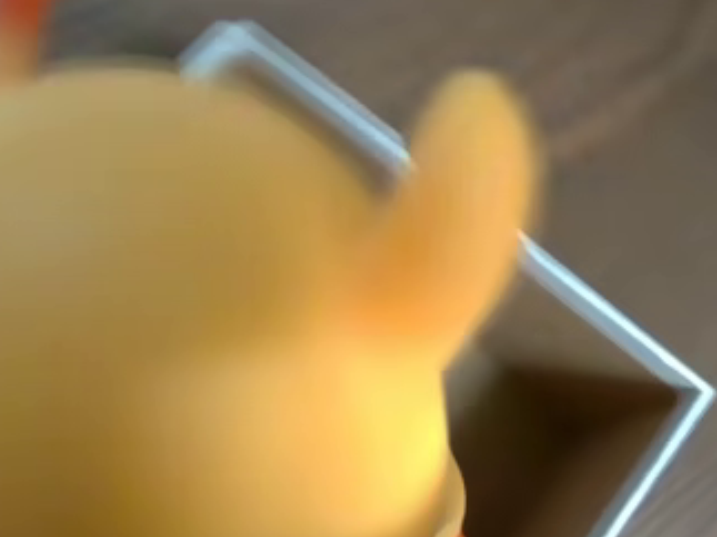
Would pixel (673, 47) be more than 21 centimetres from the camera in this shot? Yep
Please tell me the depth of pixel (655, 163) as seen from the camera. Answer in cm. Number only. 34.9
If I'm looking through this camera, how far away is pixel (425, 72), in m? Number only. 0.354
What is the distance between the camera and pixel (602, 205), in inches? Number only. 13.3
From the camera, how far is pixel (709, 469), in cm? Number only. 30.4
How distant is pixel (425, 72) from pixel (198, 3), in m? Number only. 0.115
